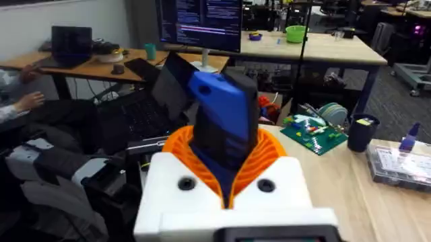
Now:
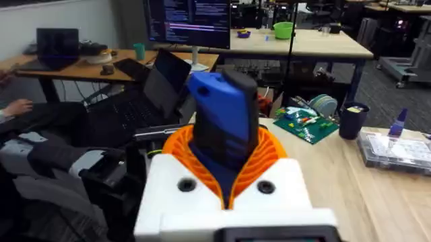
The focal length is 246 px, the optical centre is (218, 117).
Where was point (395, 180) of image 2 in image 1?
[404, 197]
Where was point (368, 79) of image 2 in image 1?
[380, 86]
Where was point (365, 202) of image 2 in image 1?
[371, 219]
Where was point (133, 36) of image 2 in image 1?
[145, 35]
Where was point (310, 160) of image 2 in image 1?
[316, 172]
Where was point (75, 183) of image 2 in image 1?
[78, 191]
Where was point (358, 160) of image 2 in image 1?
[366, 174]
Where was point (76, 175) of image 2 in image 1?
[78, 183]
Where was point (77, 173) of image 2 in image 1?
[79, 181]
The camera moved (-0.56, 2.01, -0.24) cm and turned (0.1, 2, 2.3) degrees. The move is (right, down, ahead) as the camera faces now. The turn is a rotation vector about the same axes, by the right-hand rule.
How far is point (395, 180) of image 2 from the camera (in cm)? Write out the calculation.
Match in image 1: (404, 197)
Lens distortion: small
Without the rotation = (404, 197) rotated by (-0.1, -2, -2.3) degrees = (394, 188)
Shift in y = 188 - 180 = 8 px, too small to triangulate
Estimated depth ≈ 60.3 cm
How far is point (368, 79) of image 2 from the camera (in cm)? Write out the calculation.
Match in image 1: (380, 86)
Lens distortion: small
Without the rotation = (380, 86) rotated by (-0.1, -2, -2.3) degrees = (367, 81)
Shift in y = 81 - 79 = 2 px, too small to triangulate
Estimated depth ≈ 309.4 cm
